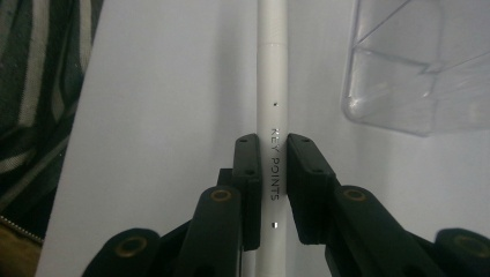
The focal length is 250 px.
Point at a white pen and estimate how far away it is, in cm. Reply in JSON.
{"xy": [271, 170], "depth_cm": 9.8}
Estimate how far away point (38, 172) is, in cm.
18.9
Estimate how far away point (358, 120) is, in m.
0.145
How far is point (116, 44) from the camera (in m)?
0.129
